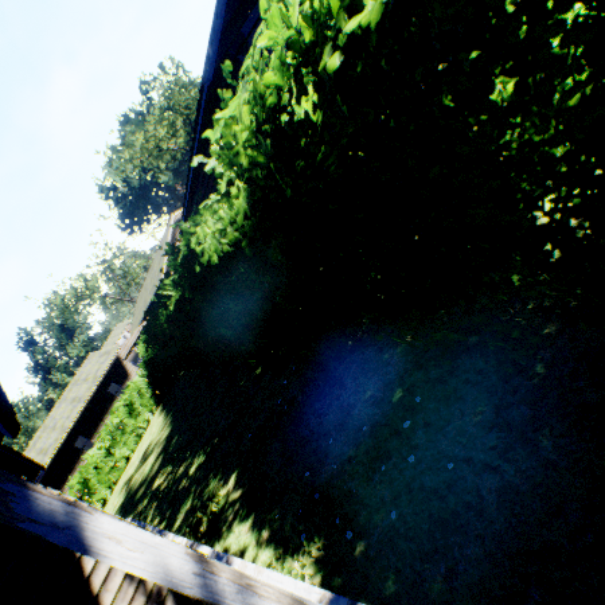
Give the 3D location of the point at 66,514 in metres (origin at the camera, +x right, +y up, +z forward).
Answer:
(-1.10, -0.99, 1.87)

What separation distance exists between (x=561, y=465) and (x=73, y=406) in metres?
38.0

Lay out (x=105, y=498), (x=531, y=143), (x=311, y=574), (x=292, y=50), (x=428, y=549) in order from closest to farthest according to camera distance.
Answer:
1. (x=531, y=143)
2. (x=292, y=50)
3. (x=428, y=549)
4. (x=311, y=574)
5. (x=105, y=498)

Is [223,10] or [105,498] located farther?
[105,498]

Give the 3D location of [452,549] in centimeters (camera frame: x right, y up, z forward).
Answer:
(114, -189, 316)

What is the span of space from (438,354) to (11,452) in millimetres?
13450

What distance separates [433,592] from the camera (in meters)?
3.07

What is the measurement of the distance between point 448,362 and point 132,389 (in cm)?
2569

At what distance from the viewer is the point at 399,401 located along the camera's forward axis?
4853mm

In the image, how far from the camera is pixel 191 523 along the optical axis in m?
8.59

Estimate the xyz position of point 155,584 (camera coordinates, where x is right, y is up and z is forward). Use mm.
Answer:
(-2207, -4236, 5975)

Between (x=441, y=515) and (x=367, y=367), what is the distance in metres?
2.68

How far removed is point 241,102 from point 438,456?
3.25 m

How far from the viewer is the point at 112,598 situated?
565 centimetres

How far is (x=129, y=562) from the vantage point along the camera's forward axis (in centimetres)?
192

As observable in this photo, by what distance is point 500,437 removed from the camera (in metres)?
3.41

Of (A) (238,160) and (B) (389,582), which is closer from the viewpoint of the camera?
(A) (238,160)

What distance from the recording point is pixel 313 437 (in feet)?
20.1

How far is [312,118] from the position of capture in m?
3.15

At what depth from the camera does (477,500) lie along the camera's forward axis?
323cm

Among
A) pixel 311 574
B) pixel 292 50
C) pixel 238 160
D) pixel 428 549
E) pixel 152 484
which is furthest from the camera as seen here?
pixel 152 484

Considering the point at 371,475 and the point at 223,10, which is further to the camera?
the point at 223,10

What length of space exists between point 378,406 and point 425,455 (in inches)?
47.3
